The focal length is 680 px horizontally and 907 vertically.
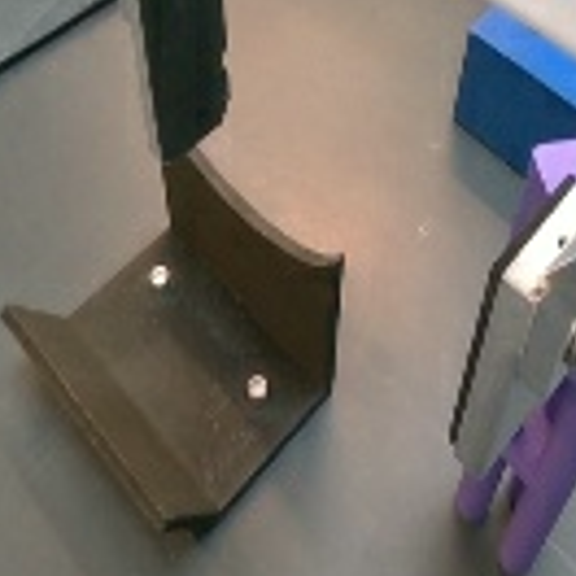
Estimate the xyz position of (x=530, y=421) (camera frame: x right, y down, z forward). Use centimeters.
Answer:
(9.2, 3.8, 25.6)

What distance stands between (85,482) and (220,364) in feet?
0.254

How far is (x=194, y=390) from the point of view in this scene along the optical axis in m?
0.332

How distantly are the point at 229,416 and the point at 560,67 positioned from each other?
237 millimetres

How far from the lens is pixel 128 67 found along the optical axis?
467 millimetres

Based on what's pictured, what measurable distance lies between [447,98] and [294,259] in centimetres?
20.0

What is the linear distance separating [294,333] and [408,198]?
0.116 meters

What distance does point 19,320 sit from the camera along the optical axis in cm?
31.3

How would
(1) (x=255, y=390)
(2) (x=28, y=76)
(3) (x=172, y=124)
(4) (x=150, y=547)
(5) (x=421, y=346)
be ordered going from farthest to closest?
(2) (x=28, y=76) → (5) (x=421, y=346) → (1) (x=255, y=390) → (4) (x=150, y=547) → (3) (x=172, y=124)

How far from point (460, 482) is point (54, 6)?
36.3 cm

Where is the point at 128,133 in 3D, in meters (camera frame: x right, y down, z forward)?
(-0.099, -0.072, 0.435)

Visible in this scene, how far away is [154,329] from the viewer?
13.79 inches

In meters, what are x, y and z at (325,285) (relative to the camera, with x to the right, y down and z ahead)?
(0.016, 0.000, 0.293)

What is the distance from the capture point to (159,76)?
0.159m

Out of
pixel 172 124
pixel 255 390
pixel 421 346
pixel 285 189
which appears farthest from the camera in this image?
pixel 285 189

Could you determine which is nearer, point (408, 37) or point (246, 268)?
point (246, 268)

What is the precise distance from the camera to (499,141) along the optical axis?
1.384 feet

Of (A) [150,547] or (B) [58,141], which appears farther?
(B) [58,141]

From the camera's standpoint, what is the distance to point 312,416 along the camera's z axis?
333 mm

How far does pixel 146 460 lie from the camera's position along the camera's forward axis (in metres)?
0.291

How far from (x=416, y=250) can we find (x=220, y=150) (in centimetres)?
12.9

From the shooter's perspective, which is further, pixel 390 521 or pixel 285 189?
pixel 285 189

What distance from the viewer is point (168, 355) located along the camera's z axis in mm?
342
